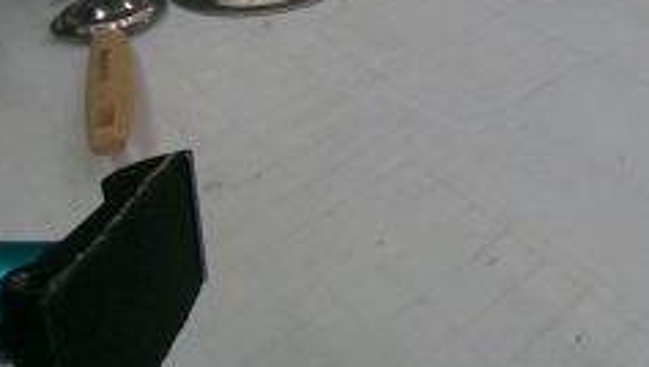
**Question:** depth from camera for pixel (x=20, y=94)
1. 227 mm 2. 821 mm 3. 535 mm 4. 348 mm
**Answer:** 4.

**Question:** How far into the scene is pixel (x=1, y=113), counting from the camera?
1. 1853 mm 2. 594 mm 3. 1050 mm 4. 337 mm
**Answer:** 4.

**Question:** Need to know the nearer one: pixel (x=143, y=280) or pixel (x=56, y=176).
1. pixel (x=56, y=176) 2. pixel (x=143, y=280)
**Answer:** 2.

**Question:** What's the depth to pixel (x=69, y=173)?
1. 293 mm 2. 176 mm
**Answer:** 1.

**Question:** Which object, pixel (x=143, y=343) or pixel (x=15, y=212), has more distance to the camera?
1. pixel (x=143, y=343) 2. pixel (x=15, y=212)
**Answer:** 2.

**Question:** How distant is pixel (x=15, y=212) from pixel (x=143, y=280)?
1. 104 mm 2. 226 mm 3. 48 mm 4. 488 mm
**Answer:** 2.

**Question:** How distant is pixel (x=143, y=343) from pixel (x=56, y=176)?
1. 159 mm 2. 235 mm
**Answer:** 2.

